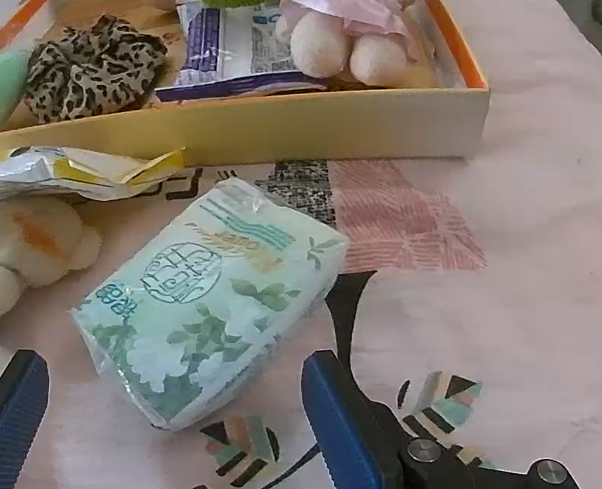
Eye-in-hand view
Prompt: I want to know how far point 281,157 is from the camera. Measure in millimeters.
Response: Roughly 193 millimeters.

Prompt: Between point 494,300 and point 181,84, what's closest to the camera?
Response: Point 494,300.

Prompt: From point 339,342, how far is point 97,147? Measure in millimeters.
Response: Roughly 131 millimeters.

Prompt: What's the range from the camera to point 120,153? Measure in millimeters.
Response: Roughly 189 millimeters.

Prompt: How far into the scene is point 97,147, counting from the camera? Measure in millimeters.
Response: Roughly 185 millimeters.

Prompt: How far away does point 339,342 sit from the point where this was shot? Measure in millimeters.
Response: Roughly 146 millimeters.

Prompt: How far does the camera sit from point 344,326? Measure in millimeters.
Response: Roughly 149 millimeters.

